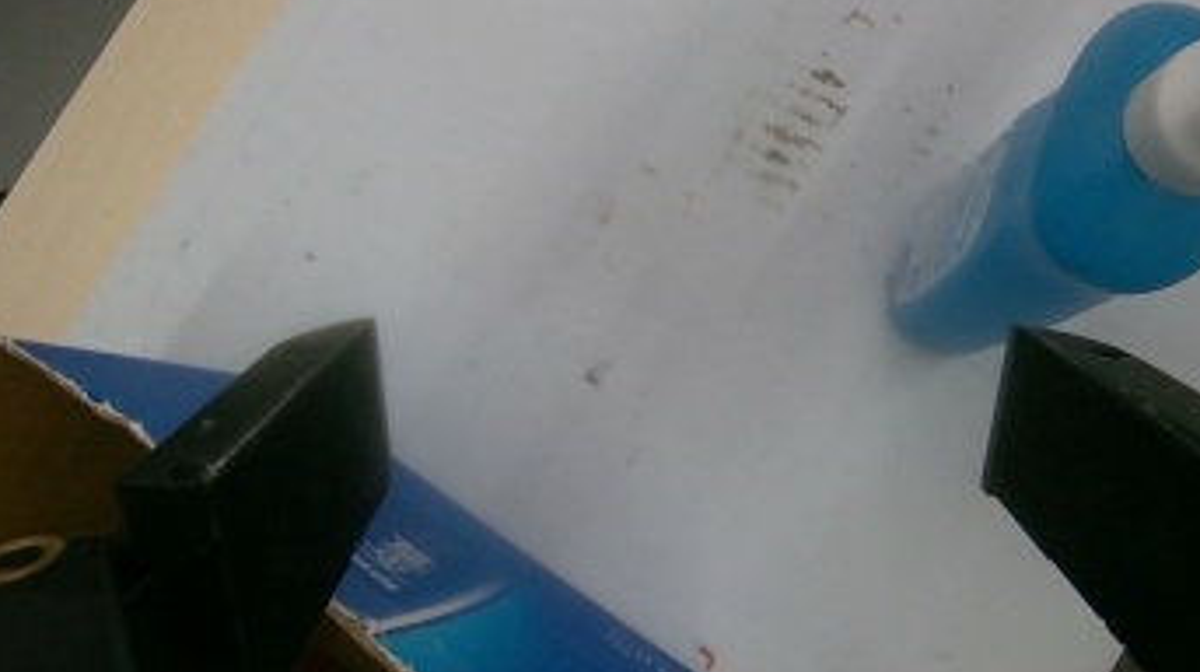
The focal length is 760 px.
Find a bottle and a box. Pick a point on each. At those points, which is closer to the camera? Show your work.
Bottle: pixel (1103, 201), depth: about 18.2 cm
Box: pixel (502, 659), depth: about 23.2 cm
Comparison: 18.2 < 23.2
Answer: bottle
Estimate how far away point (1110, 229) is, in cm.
18.4
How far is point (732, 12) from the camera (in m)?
0.37
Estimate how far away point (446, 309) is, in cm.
36.9
